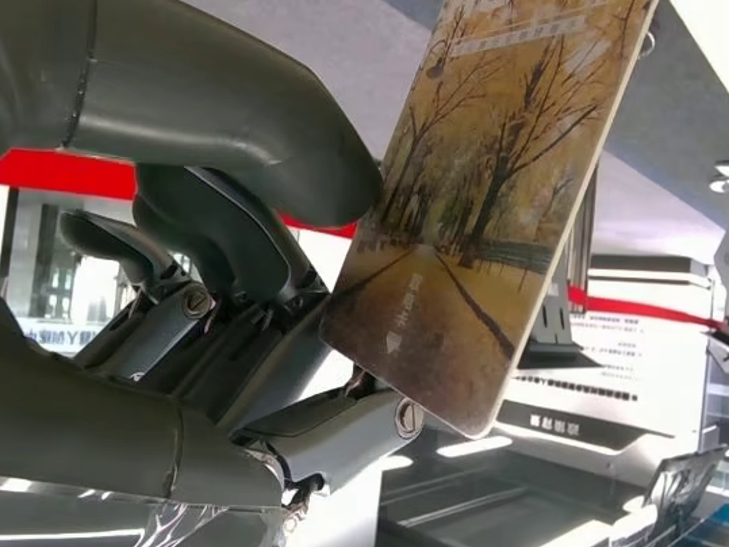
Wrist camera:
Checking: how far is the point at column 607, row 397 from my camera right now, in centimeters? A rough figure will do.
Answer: The camera is 729 centimeters from the point at column 607, row 397.
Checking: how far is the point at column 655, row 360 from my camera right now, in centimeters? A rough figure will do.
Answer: The camera is 705 centimeters from the point at column 655, row 360.
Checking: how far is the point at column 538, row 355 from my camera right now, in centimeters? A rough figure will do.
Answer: The camera is 120 centimeters from the point at column 538, row 355.
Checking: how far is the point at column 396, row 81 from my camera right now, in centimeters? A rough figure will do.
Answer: The camera is 244 centimeters from the point at column 396, row 81.
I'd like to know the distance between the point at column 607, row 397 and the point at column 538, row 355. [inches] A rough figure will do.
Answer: Best guess: 268 inches.
